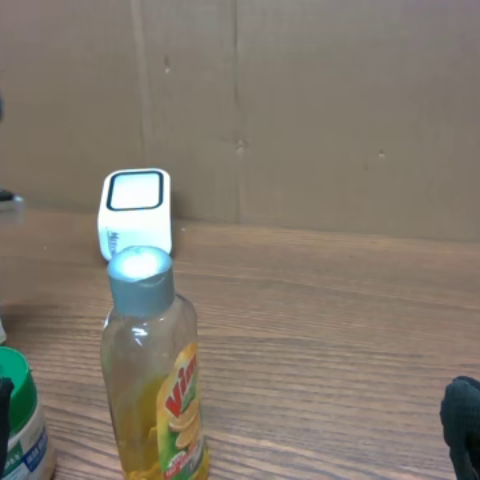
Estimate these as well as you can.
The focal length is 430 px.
From the fingertips, the distance to the bottle at pixel (150, 348) comes to 0.125m.
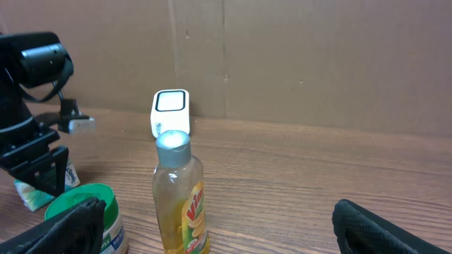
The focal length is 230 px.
From the fingertips, the distance to the bottle cap at pixel (173, 140) comes to 0.122m.
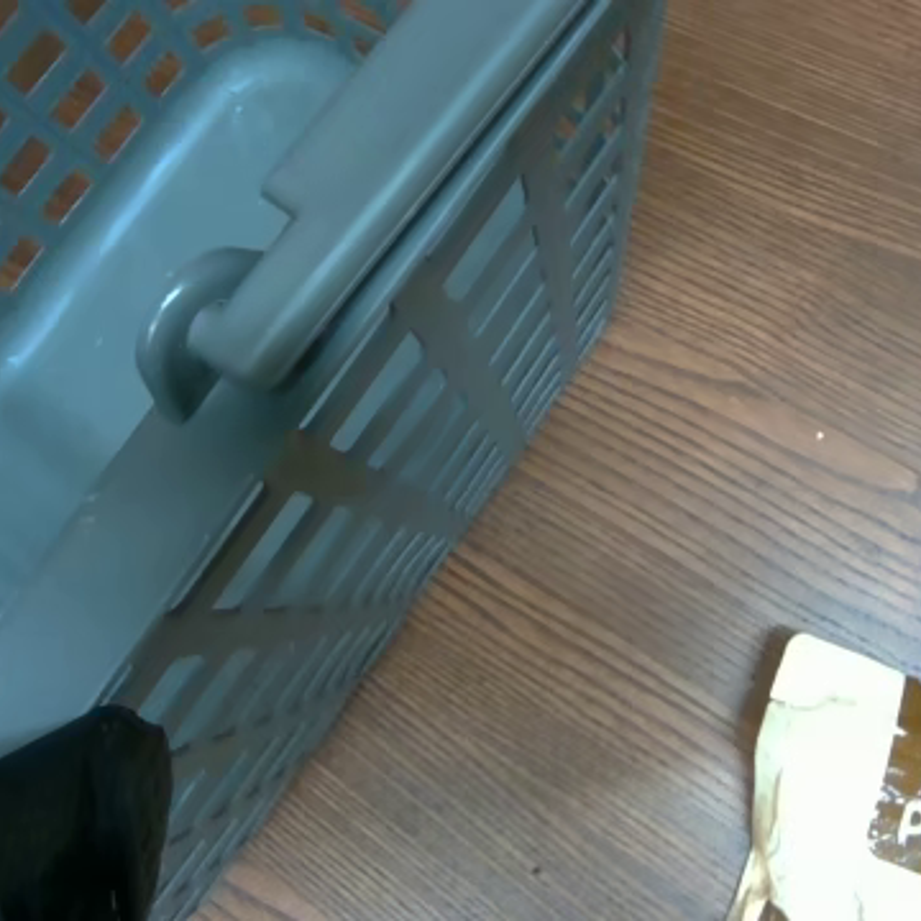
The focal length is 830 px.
From the fingertips, the distance to the grey basket at pixel (24, 231) comes to 0.374m.
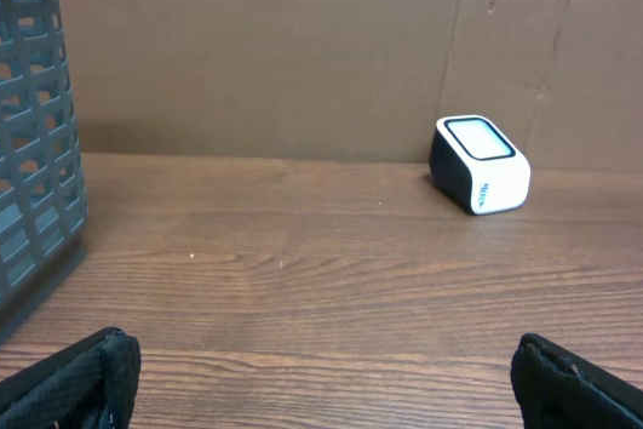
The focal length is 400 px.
From the fingertips, the distance to the basket at pixel (10, 202) comes to 0.282m.
